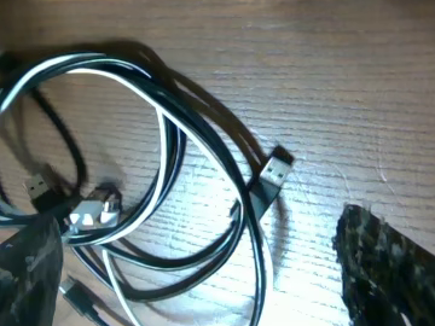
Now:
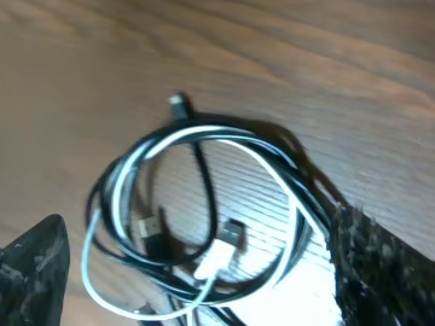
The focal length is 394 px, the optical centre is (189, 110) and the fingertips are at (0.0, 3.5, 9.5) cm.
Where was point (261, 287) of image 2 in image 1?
[144, 212]
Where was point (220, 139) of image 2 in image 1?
[72, 69]
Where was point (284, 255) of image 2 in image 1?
[160, 175]
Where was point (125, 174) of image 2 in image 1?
out of view
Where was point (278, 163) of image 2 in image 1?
[135, 78]
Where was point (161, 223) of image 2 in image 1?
[49, 176]
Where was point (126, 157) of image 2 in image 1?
out of view
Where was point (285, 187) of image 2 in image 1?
[149, 100]
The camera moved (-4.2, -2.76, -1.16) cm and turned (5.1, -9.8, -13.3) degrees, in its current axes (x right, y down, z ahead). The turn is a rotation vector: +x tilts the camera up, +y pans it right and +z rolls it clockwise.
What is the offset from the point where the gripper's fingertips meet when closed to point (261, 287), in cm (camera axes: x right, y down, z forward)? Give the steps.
Same point in image 1: (144, 212)
Lens distortion: small
Corrected for the turn = (144, 212) rotated by (-5.1, 9.8, 13.3) degrees = (184, 243)
Parallax in x = 184 − 261 = -77 px
Pixels from centre = 184 − 189 = -5 px
Depth = (focal length × move right − pixels from centre × move ahead) ÷ parallax = (394 × (-4.2) − (-5) × (-1.16)) ÷ (-77) = (-1654.8 − 5.8) ÷ (-77) = -1660.6 ÷ (-77) = 21.6 cm
Right of the camera = (x − centre x) × depth ÷ focal length = (261 − 189) × 21.6 ÷ 394 = 3.9 cm
Down from the camera = (y − centre y) × depth ÷ focal length = (287 − 110) × 21.6 ÷ 394 = 9.7 cm
From the fingertips = (right, down, depth) − fingertips = (3.9, 9.7, 21.6) − (0.0, 3.5, 9.5) = (3.9, 6.2, 12.1) cm
Is that point where the fingertips would close? no
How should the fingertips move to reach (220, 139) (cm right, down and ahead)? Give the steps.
Same point in image 1: (72, 69)
Lens distortion: small
Corrected for the turn = (72, 69) rotated by (-5.1, 9.8, 13.3) degrees = (150, 88)
Parallax in x = 150 − 220 = -70 px
Pixels from centre = 150 − 189 = -39 px
Depth = (focal length × move right − pixels from centre × move ahead) ÷ parallax = (394 × (-4.2) − (-39) × (-1.16)) ÷ (-70) = (-1654.8 − 45.24) ÷ (-70) = -1700.04 ÷ (-70) = 24.3 cm
Right of the camera = (x − centre x) × depth ÷ focal length = (220 − 189) × 24.3 ÷ 394 = 1.9 cm
Down from the camera = (y − centre y) × depth ÷ focal length = (139 − 110) × 24.3 ÷ 394 = 1.8 cm
From the fingertips = (right, down, depth) − fingertips = (1.9, 1.8, 24.3) − (0.0, 3.5, 9.5) = (1.9, -1.7, 14.8) cm
Is that point where the fingertips would close? no
